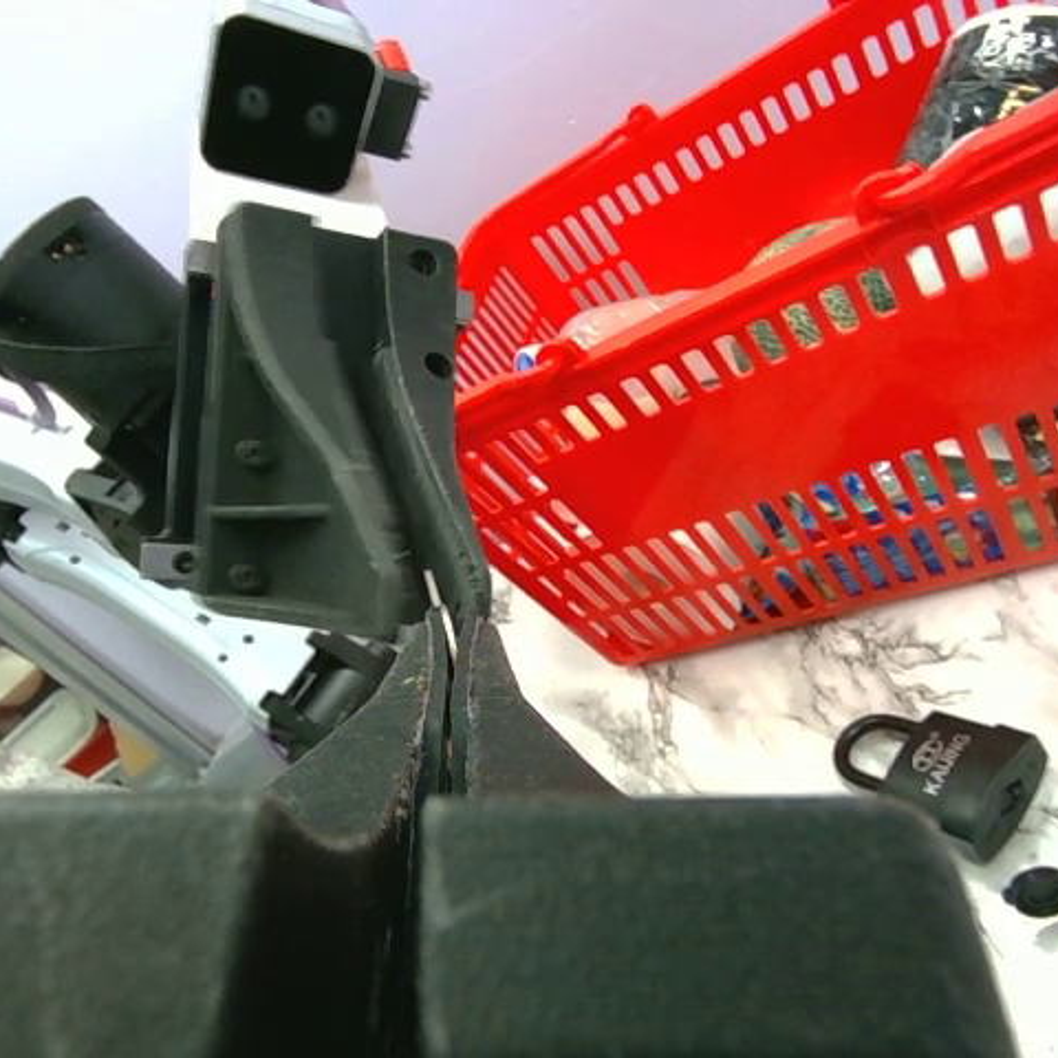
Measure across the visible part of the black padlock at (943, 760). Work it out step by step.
Physical span ~ 8.0 cm
Opposite edges: (871, 714), (1025, 812)
Span in the image = sqrt((1025 - 871)**2 + (812 - 714)**2) = 183 px
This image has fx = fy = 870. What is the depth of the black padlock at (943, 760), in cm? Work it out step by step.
Depth = focal length * physical span / span in the image = 870 * 8.0 / 183 = 38.0 cm
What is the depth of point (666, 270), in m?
0.653
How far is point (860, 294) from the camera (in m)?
0.340
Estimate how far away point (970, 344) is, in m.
0.351
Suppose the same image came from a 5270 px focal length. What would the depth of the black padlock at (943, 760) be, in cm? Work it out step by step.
Depth = focal length * physical span / span in the image = 5270 * 8.0 / 183 = 230.4 cm
